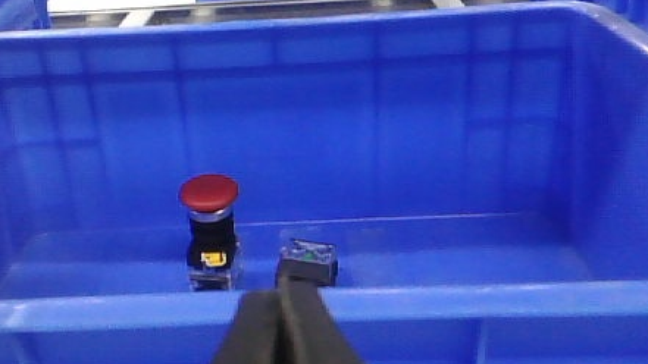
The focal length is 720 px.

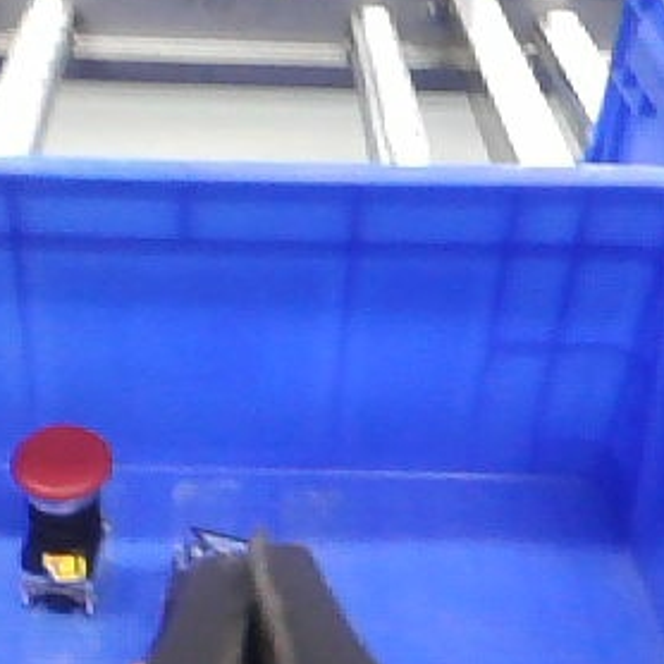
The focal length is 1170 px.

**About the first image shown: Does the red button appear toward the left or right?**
left

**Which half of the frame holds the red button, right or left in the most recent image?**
left

